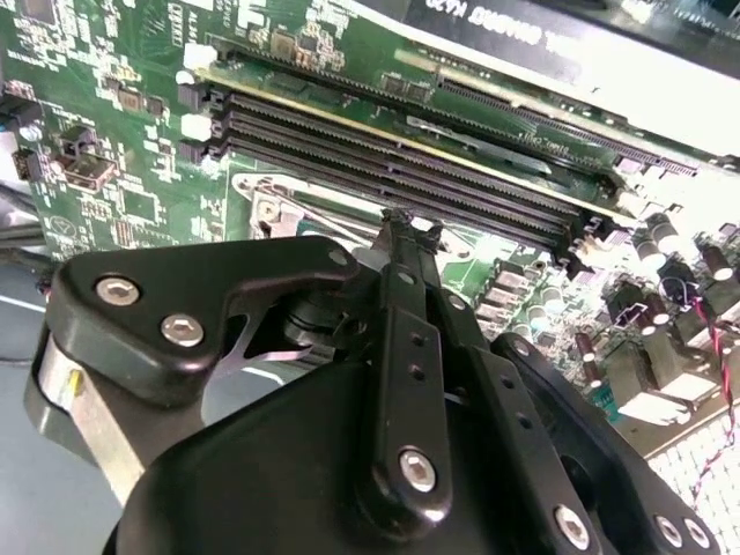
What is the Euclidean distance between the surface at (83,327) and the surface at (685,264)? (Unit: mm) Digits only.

201

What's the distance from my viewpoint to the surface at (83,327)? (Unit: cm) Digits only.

7

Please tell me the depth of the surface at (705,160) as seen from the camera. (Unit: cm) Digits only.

8

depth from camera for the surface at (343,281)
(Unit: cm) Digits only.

11

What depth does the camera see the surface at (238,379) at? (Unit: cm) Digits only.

26

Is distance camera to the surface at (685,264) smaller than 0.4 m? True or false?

True.

